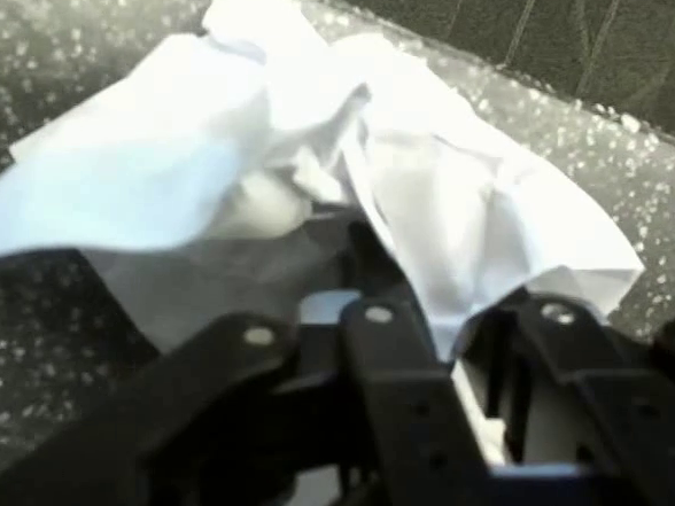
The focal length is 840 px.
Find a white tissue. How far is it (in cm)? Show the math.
Pixel: (266, 126)
Opposite edges: (68, 113), (608, 218)
Size in pixels = √((608 - 68)² + (218 - 113)²) = 550 px
True size ≈ 9.8 cm
Depth = focal length · true size / size in pixels = 840 · 9.8 / 550 = 15.0 cm
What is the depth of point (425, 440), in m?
0.092
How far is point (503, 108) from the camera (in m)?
0.181
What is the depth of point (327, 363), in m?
0.123
